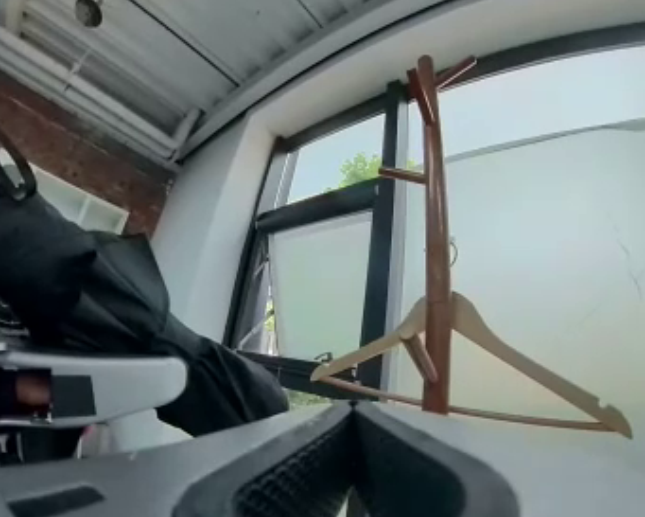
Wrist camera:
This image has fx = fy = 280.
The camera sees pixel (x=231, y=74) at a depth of 1.83m.
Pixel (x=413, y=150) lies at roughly 1.28m from the camera.
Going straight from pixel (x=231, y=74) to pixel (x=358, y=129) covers 1.05m.
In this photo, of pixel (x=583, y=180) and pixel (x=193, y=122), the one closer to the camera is pixel (x=583, y=180).
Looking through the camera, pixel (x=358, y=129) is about 1.65m away.
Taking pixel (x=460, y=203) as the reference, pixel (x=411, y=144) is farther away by 0.28m.
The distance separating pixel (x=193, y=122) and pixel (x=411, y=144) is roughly 1.84m.
